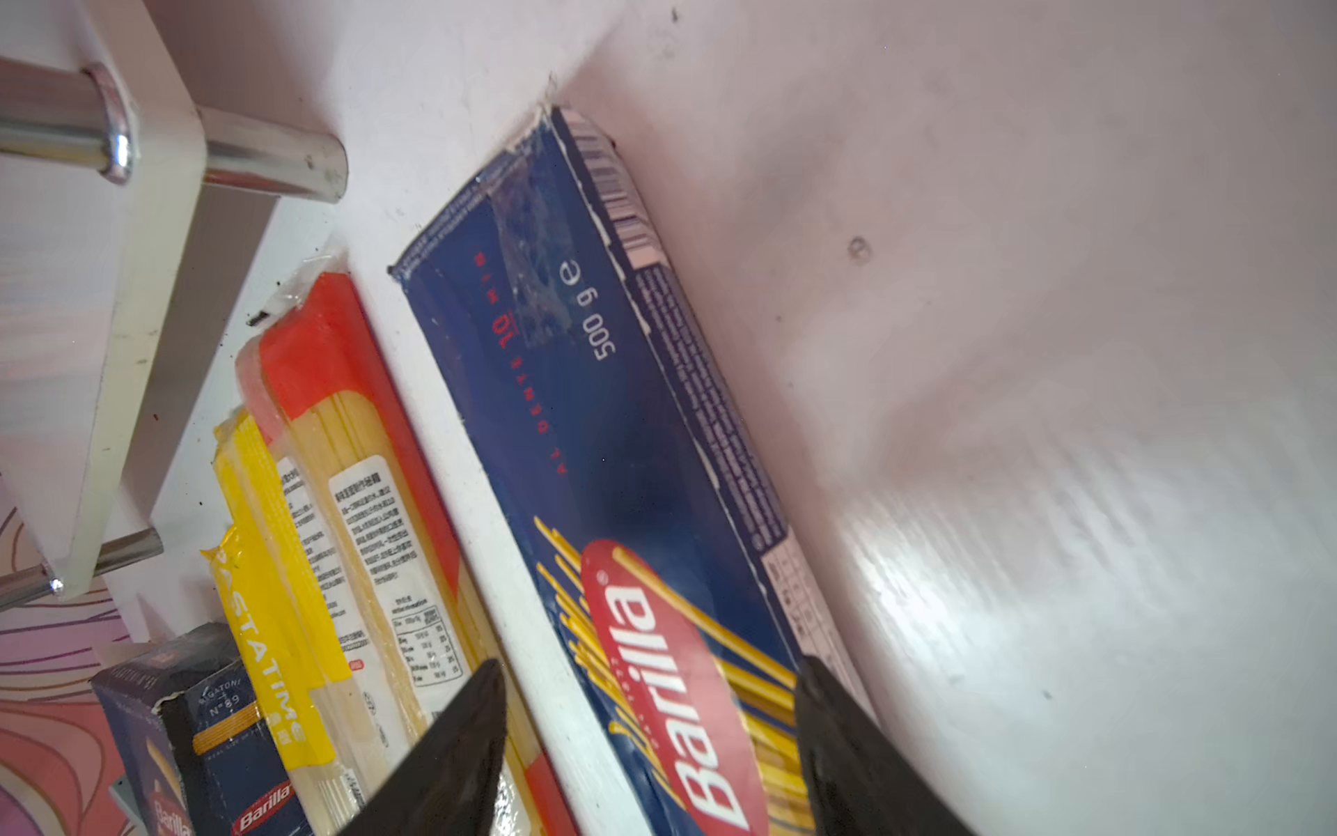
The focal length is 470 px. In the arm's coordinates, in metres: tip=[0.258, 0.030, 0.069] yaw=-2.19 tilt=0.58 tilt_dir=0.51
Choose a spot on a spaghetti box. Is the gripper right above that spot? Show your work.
Spaghetti box: at (689, 614)
Going straight down, the gripper lands at: (680, 621)
Offset right in the image ≈ 0.002 m
Offset up in the image ≈ 0.003 m
Image right, in the arm's axes = (cos(yaw), sin(yaw)) = (cos(-2.19), sin(-2.19)) = (-0.580, -0.814)
Image up, in the arm's axes = (-sin(yaw), cos(yaw)) = (0.814, -0.580)
Move = offset right × image right + offset up × image up = 0.002 × (-0.580, -0.814) + 0.003 × (0.814, -0.580) = (0.001, -0.003) m
Target = tip + move = (0.258, 0.030) + (0.001, -0.003) = (0.259, 0.027) m
Length of the move = √(0.001² + (-0.003)²) = 0.003 m
Lined up (within 0.02 m)? 0.003 < 0.02, so yes
